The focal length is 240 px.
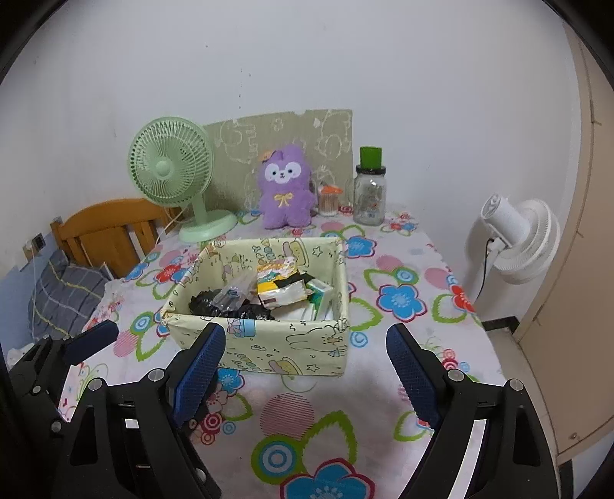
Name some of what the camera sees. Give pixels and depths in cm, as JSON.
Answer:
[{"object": "purple plush toy", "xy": [284, 188], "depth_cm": 53.9}, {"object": "pale yellow cartoon-print fabric box", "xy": [269, 346], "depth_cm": 21.4}]

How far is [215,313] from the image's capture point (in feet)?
0.801

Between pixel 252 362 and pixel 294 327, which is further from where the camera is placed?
pixel 252 362

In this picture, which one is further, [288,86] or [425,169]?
[425,169]

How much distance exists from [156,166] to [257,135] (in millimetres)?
295

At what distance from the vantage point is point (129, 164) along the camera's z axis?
0.394 m

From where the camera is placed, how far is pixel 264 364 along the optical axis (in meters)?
0.237

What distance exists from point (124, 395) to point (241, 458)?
7.27 inches

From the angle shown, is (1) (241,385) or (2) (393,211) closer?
(1) (241,385)

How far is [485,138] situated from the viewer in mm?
499

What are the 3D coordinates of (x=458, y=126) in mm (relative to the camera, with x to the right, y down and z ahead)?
(450, -401, 501)

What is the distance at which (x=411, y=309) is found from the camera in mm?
321

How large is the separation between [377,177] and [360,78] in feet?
0.955

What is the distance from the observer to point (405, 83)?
45.6cm

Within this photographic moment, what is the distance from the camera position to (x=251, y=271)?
0.334 metres

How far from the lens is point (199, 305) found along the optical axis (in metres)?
0.252

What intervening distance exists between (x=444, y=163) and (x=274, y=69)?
21.63 inches

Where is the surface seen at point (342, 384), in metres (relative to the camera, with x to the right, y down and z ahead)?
(0.041, 0.136, 0.238)
